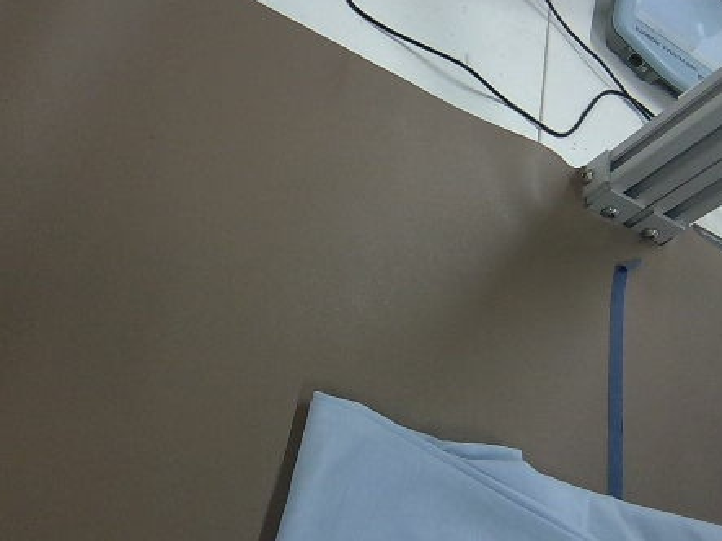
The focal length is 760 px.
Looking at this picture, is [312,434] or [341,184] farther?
[341,184]

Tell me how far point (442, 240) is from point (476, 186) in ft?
0.164

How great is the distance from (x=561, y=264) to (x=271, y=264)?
18.2 centimetres

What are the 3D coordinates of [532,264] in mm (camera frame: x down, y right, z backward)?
(-3, 98, -432)

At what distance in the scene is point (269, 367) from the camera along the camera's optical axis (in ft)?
1.089

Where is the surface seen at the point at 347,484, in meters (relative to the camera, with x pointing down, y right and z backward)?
(0.091, -0.006, -0.325)

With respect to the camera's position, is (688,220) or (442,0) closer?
(688,220)

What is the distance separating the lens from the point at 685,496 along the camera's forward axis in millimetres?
410

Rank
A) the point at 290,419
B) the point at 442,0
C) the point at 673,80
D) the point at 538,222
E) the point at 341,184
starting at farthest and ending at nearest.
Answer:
the point at 673,80 → the point at 442,0 → the point at 538,222 → the point at 341,184 → the point at 290,419

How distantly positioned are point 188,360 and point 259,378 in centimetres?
3.2

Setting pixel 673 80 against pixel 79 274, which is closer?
pixel 79 274

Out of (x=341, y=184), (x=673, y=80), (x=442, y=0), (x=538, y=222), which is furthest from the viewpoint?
(x=673, y=80)

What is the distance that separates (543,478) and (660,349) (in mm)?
132

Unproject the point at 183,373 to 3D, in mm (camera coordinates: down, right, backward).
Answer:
(43, -73, -313)

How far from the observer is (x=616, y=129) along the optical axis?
2.336 feet

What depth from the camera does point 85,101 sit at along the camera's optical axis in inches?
13.62

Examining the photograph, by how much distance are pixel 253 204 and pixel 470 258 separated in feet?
0.407

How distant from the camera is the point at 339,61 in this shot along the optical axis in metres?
0.431

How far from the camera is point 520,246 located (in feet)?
1.424

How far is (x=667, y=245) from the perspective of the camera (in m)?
0.493

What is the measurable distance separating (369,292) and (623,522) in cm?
17.3

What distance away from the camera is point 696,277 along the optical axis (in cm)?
49.5

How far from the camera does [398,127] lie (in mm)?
430
